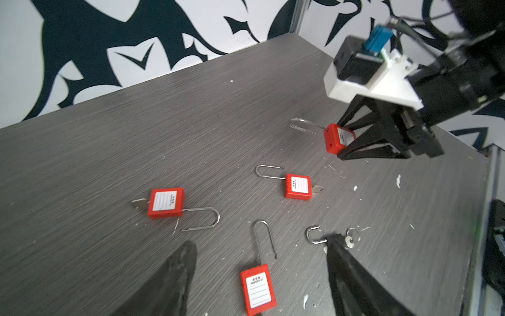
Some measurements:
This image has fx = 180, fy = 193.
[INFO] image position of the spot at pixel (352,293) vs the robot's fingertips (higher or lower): lower
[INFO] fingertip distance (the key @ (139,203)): 10 inches
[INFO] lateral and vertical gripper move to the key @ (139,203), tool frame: left: 7 inches and down: 4 inches
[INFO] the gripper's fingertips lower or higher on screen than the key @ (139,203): lower
